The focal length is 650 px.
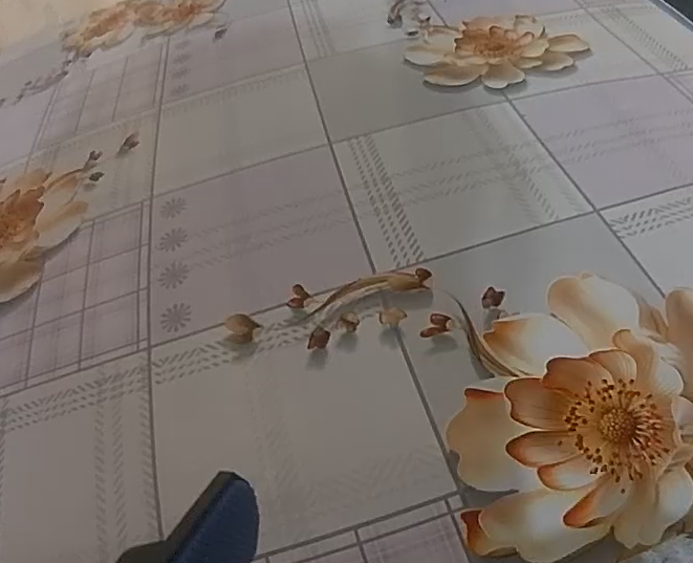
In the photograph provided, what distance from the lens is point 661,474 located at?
17.0 cm

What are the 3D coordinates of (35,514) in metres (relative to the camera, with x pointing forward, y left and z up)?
(0.198, 0.114, -0.078)

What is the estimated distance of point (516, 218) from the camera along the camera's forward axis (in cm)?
25.5

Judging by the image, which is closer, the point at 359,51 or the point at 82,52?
the point at 359,51

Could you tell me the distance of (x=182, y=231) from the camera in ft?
0.939

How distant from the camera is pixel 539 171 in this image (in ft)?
0.898

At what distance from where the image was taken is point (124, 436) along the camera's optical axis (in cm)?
21.5

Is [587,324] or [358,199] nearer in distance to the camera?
[587,324]

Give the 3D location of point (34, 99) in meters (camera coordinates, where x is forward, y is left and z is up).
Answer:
(0.436, 0.244, 0.135)

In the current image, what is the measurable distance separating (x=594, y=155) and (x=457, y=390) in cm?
14.1

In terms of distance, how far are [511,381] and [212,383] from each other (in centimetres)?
10.4

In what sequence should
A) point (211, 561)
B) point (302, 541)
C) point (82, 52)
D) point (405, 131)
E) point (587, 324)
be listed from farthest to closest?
point (82, 52) → point (405, 131) → point (587, 324) → point (302, 541) → point (211, 561)

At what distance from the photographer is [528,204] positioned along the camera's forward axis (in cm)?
26.0

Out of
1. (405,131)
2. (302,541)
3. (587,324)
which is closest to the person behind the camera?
(302,541)

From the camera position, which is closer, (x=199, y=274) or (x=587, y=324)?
(x=587, y=324)

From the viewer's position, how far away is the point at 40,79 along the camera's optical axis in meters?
0.461

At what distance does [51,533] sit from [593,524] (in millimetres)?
176

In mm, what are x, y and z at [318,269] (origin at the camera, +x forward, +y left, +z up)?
(254, 11, 5)

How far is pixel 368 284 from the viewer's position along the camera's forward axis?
0.244 meters

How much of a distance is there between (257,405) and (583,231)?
142mm

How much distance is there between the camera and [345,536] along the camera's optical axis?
0.178 m

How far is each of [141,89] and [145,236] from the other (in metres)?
0.158

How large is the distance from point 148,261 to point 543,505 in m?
0.193
